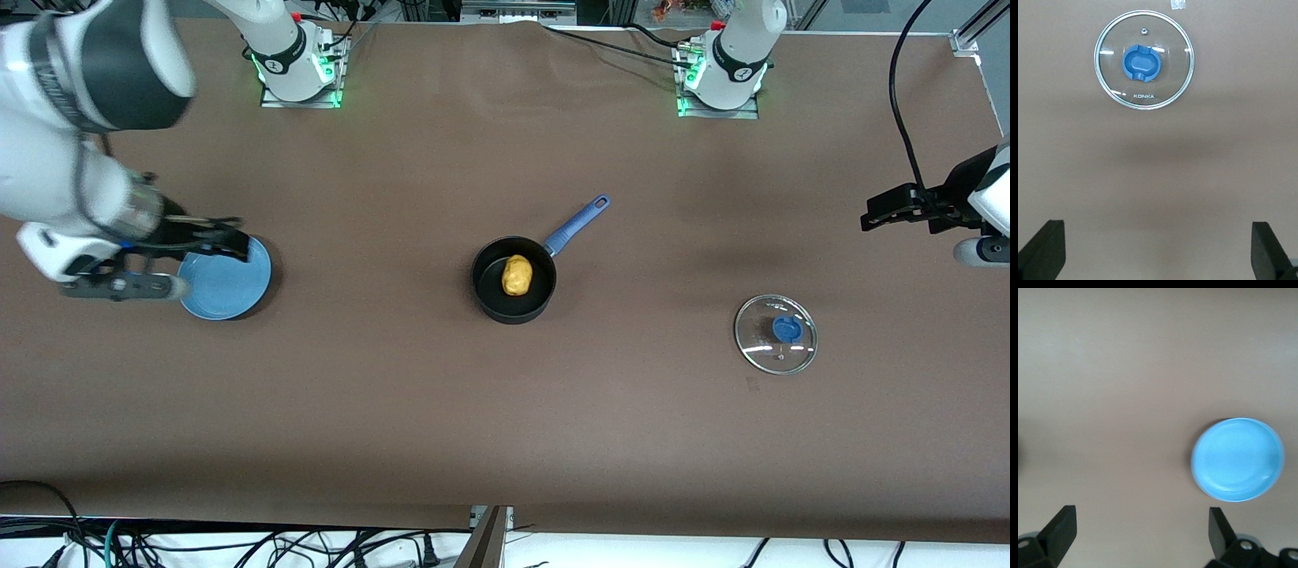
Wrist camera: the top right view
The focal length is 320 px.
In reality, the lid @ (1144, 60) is 169 mm wide.
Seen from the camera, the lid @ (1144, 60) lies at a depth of 519 mm.
